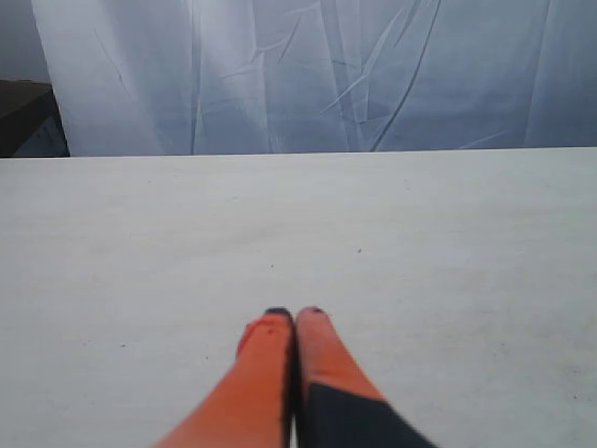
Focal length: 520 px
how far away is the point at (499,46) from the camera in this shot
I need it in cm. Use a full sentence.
The camera is separated from the point at (499,46) by 77.6 centimetres.

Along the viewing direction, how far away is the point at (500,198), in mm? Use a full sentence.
The z-distance from the camera to the point at (500,198) is 591 millimetres.

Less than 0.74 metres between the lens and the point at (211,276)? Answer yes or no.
yes

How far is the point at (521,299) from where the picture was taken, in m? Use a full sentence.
Along the camera's viewing axis, the point at (521,299) is 0.440 metres out.

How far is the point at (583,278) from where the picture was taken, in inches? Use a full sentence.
From the viewpoint of this photo, the point at (583,278) is 18.3 inches away.

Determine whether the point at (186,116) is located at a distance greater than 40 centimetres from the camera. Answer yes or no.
yes

